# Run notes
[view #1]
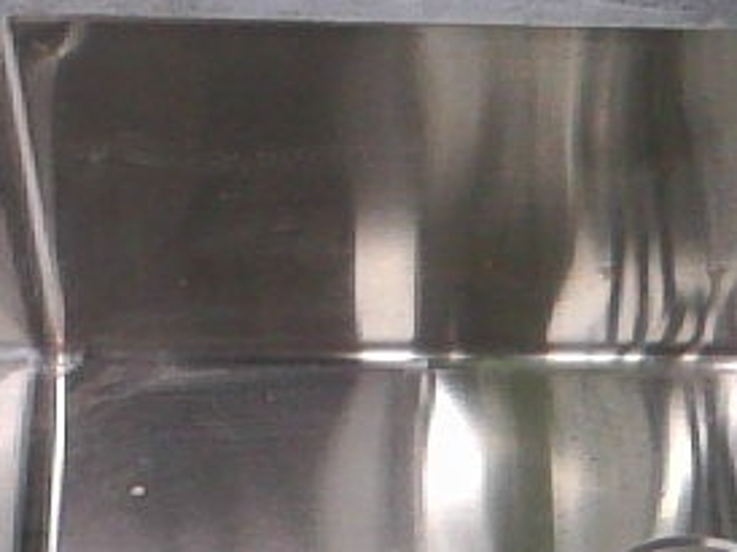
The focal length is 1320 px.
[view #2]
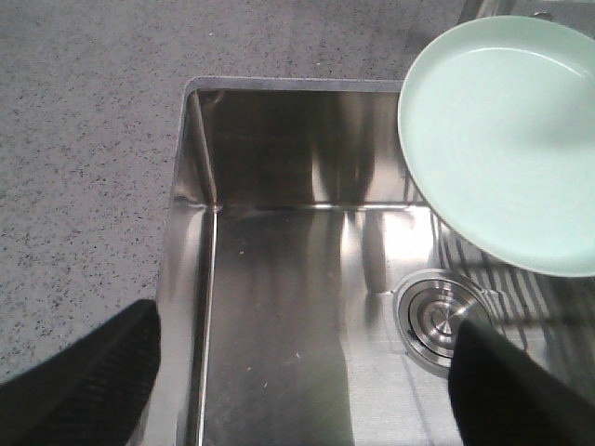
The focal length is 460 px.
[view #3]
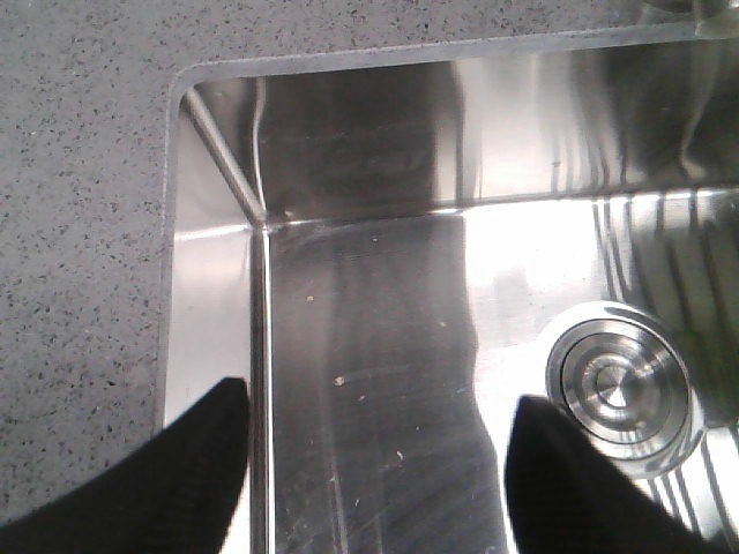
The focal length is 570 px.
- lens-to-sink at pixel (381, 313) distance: 0.450 meters
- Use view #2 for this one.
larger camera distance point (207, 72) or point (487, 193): point (207, 72)
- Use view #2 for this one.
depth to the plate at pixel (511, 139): 0.323 meters
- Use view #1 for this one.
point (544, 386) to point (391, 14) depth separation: 0.187 meters
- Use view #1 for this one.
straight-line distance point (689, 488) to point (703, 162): 0.166 meters
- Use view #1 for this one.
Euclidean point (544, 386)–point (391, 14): 0.245 meters
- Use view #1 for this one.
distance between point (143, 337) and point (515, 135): 0.202 meters
